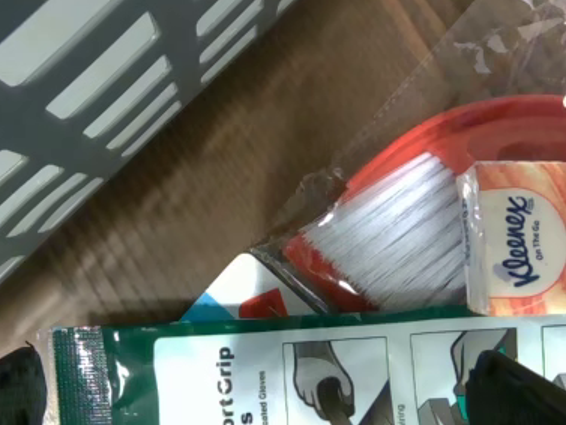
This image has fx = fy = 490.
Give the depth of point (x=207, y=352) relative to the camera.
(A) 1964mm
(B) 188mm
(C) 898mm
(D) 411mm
B
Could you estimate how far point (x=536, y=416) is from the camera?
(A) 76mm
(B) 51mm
A
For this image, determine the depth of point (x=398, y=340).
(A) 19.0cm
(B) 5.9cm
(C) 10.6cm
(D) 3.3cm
A
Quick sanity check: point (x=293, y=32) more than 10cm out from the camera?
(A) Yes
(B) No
A
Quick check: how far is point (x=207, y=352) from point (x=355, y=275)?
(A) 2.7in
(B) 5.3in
A
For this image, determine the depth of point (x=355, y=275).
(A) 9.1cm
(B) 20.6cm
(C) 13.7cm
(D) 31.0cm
B
